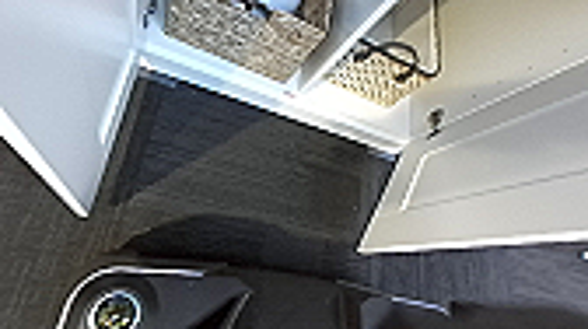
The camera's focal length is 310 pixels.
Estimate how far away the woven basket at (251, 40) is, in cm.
67.1
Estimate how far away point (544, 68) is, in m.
0.640
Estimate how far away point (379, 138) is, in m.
0.937
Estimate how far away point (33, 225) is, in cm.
55.8
